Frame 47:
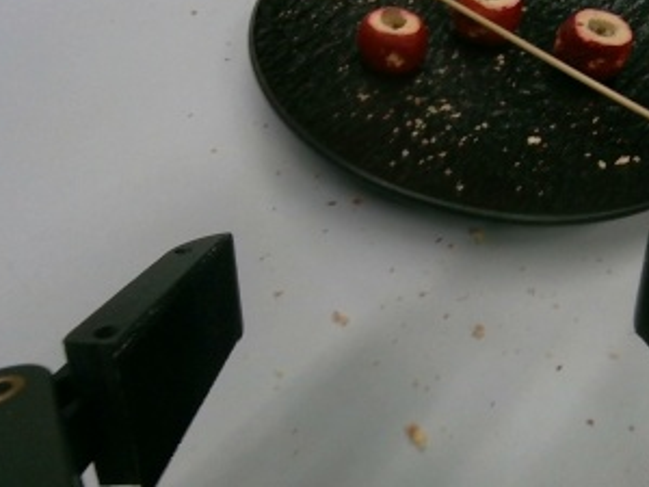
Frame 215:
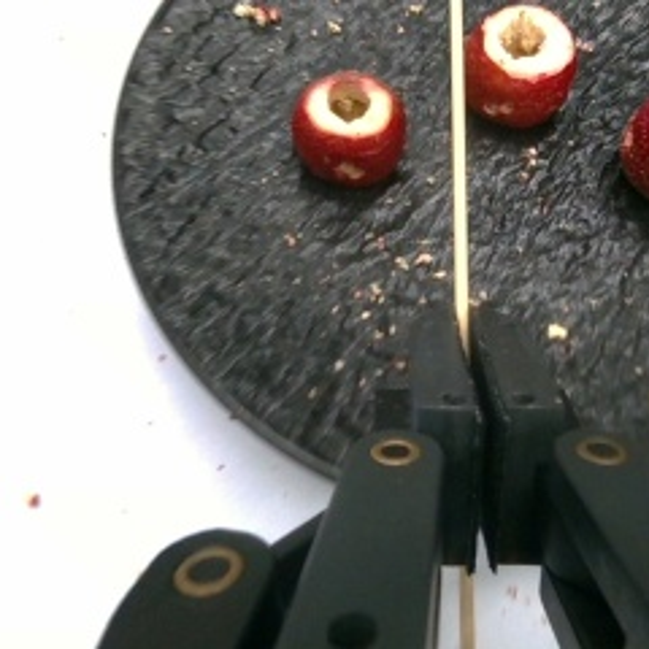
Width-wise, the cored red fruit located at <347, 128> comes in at 2.8 cm.
